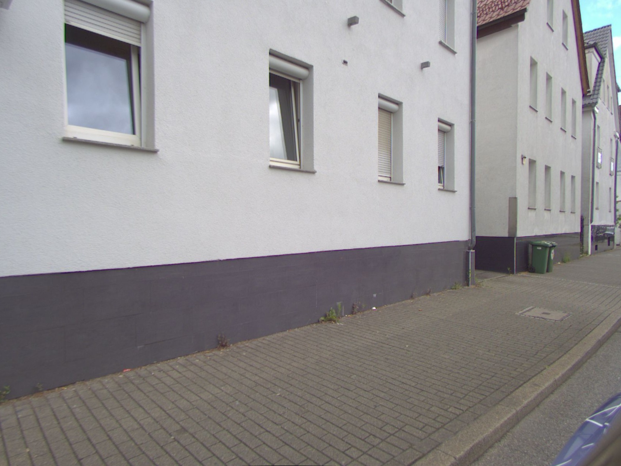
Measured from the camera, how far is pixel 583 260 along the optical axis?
15715 mm

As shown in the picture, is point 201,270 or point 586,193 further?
point 586,193

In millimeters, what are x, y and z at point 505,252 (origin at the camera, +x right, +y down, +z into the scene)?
(5735, 540, 11743)

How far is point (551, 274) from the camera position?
1120cm

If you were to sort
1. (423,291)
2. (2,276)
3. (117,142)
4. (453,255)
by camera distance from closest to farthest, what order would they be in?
(2,276) < (117,142) < (423,291) < (453,255)

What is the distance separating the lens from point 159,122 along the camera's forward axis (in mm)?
3750

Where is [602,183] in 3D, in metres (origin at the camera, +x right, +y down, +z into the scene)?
(15.69, -2.55, 21.71)

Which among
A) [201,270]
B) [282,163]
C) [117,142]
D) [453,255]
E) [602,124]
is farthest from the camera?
[602,124]

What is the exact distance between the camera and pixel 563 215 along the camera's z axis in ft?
49.8

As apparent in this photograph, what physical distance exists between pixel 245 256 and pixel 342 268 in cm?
185

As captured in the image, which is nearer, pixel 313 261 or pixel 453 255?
pixel 313 261

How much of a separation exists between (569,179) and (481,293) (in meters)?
10.7

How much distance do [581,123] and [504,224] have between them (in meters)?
12.4

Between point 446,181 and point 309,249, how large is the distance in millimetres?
4825

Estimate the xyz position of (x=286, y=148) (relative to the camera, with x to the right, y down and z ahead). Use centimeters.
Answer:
(-38, -126, 590)

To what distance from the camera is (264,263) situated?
4733 millimetres

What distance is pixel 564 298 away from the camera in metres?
7.90

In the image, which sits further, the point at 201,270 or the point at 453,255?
the point at 453,255

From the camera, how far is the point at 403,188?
7.08m

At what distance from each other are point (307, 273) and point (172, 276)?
6.51 ft

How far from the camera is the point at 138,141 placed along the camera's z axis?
385cm

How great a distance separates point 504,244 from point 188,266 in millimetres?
10482

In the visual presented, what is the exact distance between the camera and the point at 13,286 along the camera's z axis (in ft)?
9.50
